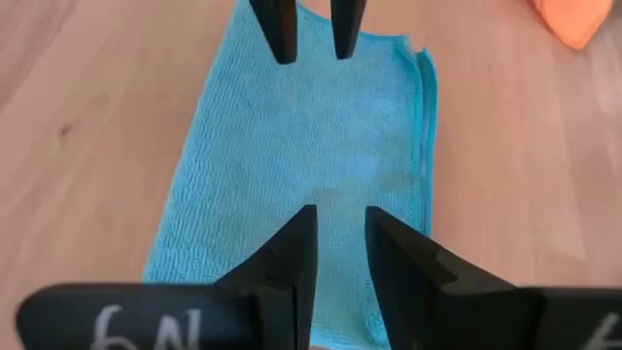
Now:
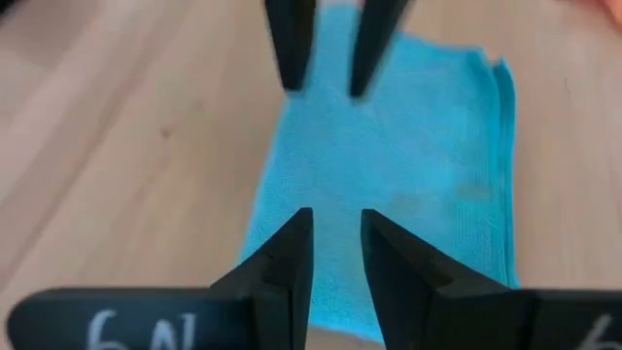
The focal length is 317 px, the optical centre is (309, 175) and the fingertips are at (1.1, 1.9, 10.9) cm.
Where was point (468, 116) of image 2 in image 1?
[393, 105]
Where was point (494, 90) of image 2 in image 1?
[418, 80]
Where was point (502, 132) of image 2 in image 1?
[425, 122]
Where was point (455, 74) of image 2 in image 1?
[380, 64]
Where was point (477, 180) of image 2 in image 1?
[399, 170]
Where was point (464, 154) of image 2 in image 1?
[387, 143]
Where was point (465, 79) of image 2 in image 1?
[390, 68]
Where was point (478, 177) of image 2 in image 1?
[400, 167]
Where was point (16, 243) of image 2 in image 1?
out of view
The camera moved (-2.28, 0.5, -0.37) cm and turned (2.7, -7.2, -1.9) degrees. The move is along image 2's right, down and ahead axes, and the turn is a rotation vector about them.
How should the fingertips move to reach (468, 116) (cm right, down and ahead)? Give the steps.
Match in image 1: (393, 105)
Lens distortion: small
With the camera's turn undone = (393, 105) rotated by (-2.7, 7.2, 1.9) degrees = (438, 121)
Shift in x = 438 - 468 = -30 px
Pixels from centre = 438 - 309 = 129 px
Depth = (focal length × move right - pixels from centre × move ahead) / shift = (317 × (-2.28) - 129 × (-0.37)) / (-30) = (-722.76 - (-47.73)) / (-30) = -675.03 / (-30) = 22.5 cm
Right of the camera ≈ 11.4 cm
Down from the camera ≈ -4.3 cm
Offset = (right, down, depth) - fingertips = (11.4, -4.3, 22.5) - (1.1, 1.9, 10.9) = (10.3, -6.2, 11.6) cm
Between the fingers? no
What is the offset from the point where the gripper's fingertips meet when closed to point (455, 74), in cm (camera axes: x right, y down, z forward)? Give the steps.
Match in image 1: (380, 64)
Lens distortion: small
With the camera's turn undone = (380, 64) rotated by (-2.7, 7.2, 1.9) degrees = (425, 80)
Shift in x = 425 - 455 = -30 px
Pixels from centre = 425 - 309 = 116 px
Depth = (focal length × move right - pixels from centre × move ahead) / shift = (317 × (-2.28) - 116 × (-0.37)) / (-30) = (-722.76 - (-42.92)) / (-30) = -679.84 / (-30) = 22.7 cm
Right of the camera = (x - centre x) × depth / focal length = (455 - 309) × 22.7 / 317 = 10.5 cm
Down from the camera = (y - centre y) × depth / focal length = (74 - 175) × 22.7 / 317 = -7.2 cm
Offset = (right, down, depth) - fingertips = (10.5, -7.2, 22.7) - (1.1, 1.9, 10.9) = (9.4, -9.1, 11.8) cm
Between the fingers? no
